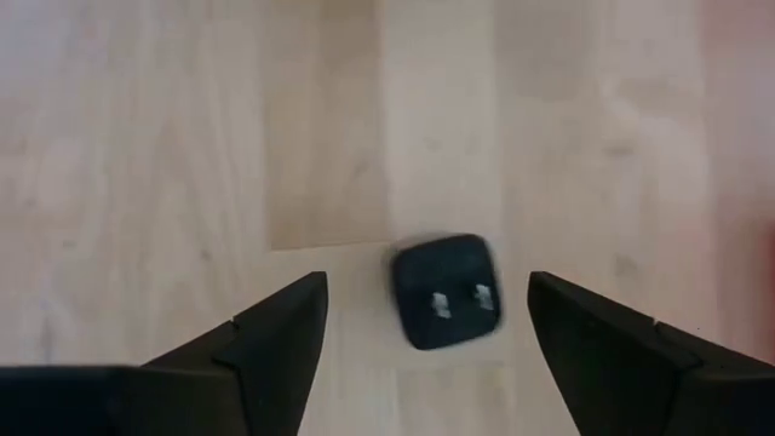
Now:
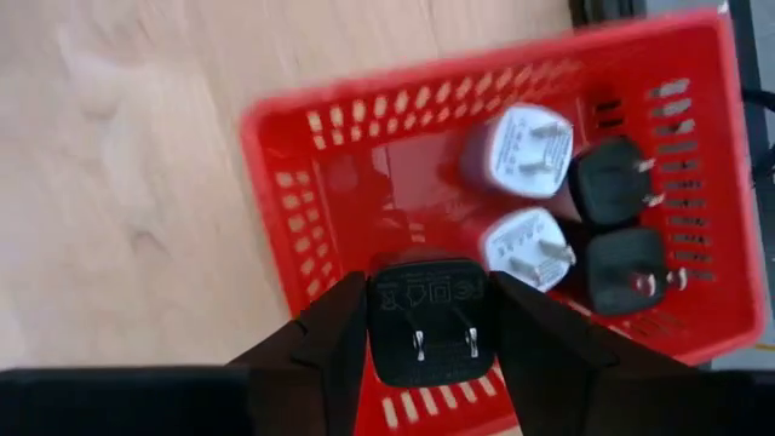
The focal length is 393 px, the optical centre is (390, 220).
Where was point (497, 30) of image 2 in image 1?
out of view
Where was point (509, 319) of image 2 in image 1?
on the gripper
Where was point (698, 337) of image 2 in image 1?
out of view
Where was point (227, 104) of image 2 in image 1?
[722, 168]
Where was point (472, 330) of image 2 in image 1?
moved
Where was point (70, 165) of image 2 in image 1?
[592, 193]
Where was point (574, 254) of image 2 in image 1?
out of view
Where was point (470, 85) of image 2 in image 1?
out of view
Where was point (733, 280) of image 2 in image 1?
out of view
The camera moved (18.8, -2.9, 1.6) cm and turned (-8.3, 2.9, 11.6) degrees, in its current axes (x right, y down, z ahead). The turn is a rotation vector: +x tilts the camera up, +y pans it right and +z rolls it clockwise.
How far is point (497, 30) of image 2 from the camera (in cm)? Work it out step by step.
Same point in image 1: out of view, so can't triangulate
Depth by eye: about 16.6 cm
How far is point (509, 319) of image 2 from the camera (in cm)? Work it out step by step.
Same point in image 1: it moves with the camera, so can't triangulate
Depth by eye: about 8.8 cm
